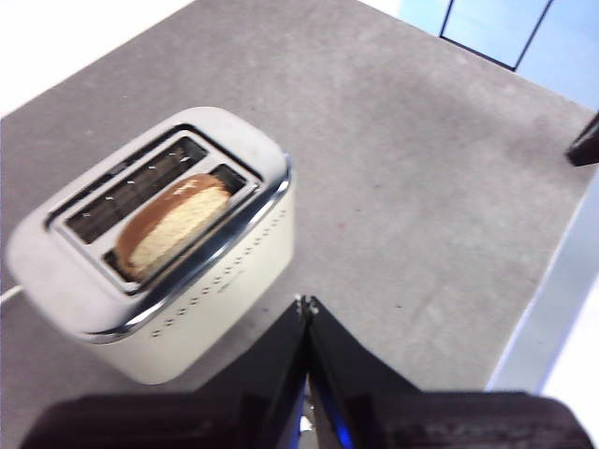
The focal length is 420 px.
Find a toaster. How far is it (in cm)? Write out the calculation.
Pixel: (153, 325)
Opposite edges: (64, 332), (270, 139)
Apparent size = sqrt((270 - 64)^2 + (332 - 139)^2) = 282 px
Physical size: about 25.0 cm
Depth = focal length * physical size / apparent size = 420 * 25.0 / 282 = 37.2 cm
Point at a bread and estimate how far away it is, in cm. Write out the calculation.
Pixel: (182, 210)
Opposite edges: (120, 267), (217, 178)
Apparent size = sqrt((217 - 120)^2 + (267 - 178)^2) = 132 px
Physical size: about 10.6 cm
Depth = focal length * physical size / apparent size = 420 * 10.6 / 132 = 33.7 cm
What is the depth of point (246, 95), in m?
0.72
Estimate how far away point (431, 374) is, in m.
0.49
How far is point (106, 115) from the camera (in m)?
0.68
